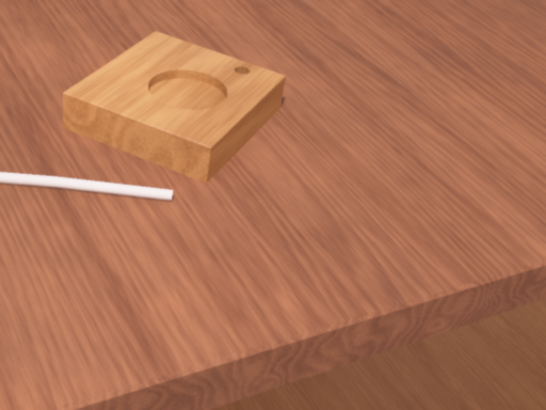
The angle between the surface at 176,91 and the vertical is 90°.
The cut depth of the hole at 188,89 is 0.5 cm.
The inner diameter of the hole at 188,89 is 4.3 cm.
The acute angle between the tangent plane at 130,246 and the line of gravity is 90°.
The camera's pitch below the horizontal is 36°.
